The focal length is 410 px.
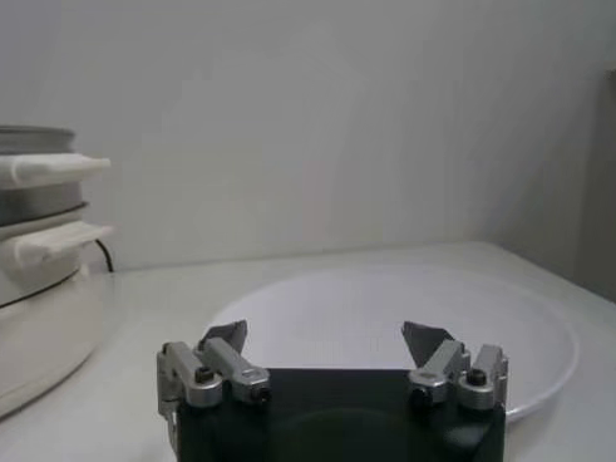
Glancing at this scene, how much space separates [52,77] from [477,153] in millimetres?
717

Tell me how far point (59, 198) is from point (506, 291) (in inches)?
16.74

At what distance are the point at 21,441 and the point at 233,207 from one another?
18.31 inches

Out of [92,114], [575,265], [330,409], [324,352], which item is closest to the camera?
[330,409]

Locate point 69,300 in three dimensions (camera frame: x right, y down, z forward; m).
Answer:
(-0.212, 0.062, 0.362)

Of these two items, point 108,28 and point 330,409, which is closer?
point 330,409

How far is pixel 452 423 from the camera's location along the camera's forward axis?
132 mm

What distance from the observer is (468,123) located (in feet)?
2.284

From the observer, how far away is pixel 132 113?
0.671 meters

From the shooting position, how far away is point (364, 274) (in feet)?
1.654

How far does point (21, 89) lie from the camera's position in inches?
25.95

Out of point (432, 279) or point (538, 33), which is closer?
point (432, 279)

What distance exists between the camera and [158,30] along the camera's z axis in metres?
0.649

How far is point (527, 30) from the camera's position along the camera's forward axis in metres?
0.669

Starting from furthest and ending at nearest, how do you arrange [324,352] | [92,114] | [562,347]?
[92,114] → [324,352] → [562,347]

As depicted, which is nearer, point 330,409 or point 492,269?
point 330,409

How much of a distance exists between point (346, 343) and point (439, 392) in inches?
9.99

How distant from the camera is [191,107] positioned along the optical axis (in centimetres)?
67.2

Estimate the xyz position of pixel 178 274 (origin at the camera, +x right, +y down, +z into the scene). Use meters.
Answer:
(-0.212, 0.071, 0.671)

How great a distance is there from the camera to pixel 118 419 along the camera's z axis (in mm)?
306

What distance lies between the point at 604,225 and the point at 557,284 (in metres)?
0.349

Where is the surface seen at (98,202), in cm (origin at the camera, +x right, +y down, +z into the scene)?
(-35.8, -4.8, 69.8)

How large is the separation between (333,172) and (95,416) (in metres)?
0.502
